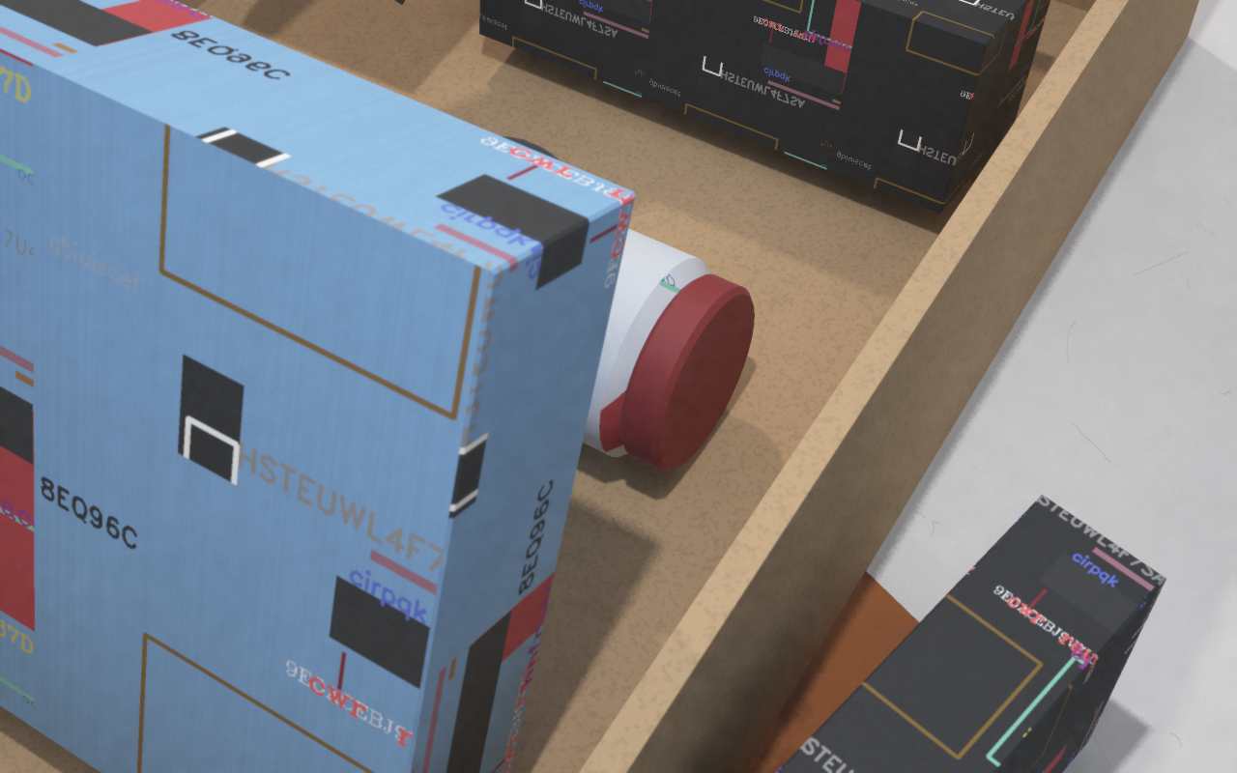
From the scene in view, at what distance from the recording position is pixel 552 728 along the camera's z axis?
475 mm

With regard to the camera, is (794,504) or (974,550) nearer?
(794,504)

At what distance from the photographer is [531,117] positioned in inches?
25.49

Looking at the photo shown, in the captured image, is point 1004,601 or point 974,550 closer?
point 1004,601

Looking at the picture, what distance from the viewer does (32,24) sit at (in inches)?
14.51

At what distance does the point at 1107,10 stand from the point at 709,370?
173 mm

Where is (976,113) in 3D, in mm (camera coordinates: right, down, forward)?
(131, -100, 564)

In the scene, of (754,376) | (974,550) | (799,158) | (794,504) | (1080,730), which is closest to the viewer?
(794,504)

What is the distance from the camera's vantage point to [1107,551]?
39.8 centimetres

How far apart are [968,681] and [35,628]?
0.26 m

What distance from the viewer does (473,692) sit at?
391 millimetres

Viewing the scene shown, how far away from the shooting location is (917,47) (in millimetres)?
549

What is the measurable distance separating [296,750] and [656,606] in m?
0.14

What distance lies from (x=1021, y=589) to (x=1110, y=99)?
0.774 ft

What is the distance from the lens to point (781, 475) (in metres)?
0.39

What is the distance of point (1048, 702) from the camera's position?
1.222 feet

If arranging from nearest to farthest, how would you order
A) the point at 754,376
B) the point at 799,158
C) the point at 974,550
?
1. the point at 974,550
2. the point at 754,376
3. the point at 799,158

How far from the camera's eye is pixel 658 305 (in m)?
0.49

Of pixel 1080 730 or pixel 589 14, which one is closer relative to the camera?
pixel 1080 730

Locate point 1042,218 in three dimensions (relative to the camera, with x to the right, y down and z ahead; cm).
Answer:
(14.6, -5.8, 52.9)

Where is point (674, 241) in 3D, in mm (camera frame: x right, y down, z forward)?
(22, -57, 601)

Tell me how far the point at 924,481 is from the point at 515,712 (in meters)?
0.18

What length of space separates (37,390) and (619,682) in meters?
0.20
